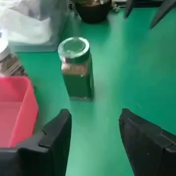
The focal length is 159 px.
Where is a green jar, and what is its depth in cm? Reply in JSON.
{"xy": [76, 75], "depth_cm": 23.3}
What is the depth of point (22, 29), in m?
0.335
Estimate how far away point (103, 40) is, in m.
0.392
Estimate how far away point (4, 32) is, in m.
0.348
